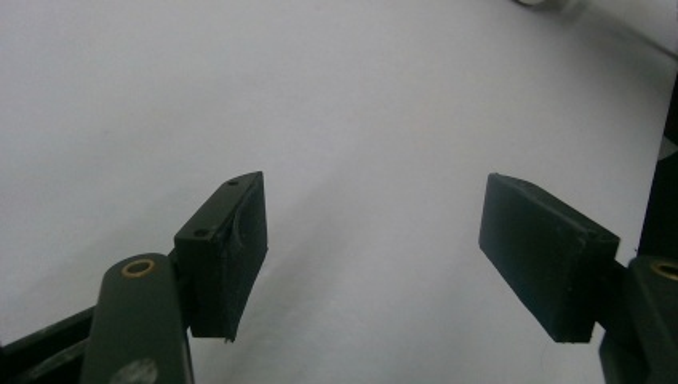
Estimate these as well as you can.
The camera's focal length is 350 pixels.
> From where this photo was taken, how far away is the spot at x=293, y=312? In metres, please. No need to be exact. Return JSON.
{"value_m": 0.14}
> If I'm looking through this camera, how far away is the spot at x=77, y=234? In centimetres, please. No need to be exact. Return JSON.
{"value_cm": 13}
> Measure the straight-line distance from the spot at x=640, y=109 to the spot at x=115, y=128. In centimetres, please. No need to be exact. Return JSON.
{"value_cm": 37}
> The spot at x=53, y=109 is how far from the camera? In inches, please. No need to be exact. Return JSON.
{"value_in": 6}
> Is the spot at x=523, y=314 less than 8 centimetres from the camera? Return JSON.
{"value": false}
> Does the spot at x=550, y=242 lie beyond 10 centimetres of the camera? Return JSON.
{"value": false}
